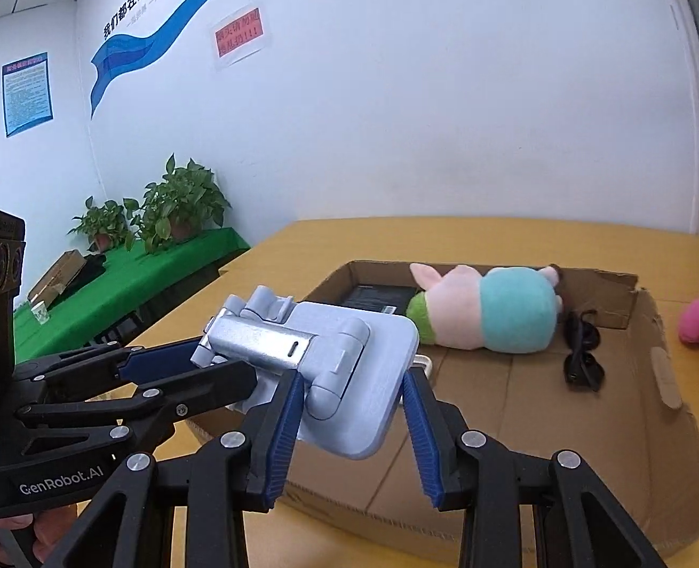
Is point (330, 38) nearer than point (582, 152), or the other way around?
point (582, 152)

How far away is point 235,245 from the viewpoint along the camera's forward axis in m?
1.31

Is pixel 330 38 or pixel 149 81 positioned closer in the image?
pixel 330 38

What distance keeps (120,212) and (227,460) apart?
2240 millimetres

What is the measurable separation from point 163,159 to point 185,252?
593 millimetres

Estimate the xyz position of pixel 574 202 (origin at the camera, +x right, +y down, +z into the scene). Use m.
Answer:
(0.584, -0.215, 0.686)

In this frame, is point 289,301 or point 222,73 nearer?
point 289,301

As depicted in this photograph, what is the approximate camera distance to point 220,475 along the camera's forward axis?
62 mm

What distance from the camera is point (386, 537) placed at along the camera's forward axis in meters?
0.17

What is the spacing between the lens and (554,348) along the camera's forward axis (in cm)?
34.0

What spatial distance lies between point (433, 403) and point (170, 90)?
1.56 m

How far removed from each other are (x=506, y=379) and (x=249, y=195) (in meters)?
1.12

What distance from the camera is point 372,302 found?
0.44 m

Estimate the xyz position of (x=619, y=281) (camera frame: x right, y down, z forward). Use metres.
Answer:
(0.345, -0.005, 0.315)

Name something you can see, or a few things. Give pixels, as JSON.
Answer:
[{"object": "open brown cardboard box", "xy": [656, 347]}]

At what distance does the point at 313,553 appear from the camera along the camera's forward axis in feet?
0.65

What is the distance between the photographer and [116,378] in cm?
13.8

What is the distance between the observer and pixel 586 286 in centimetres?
34.5
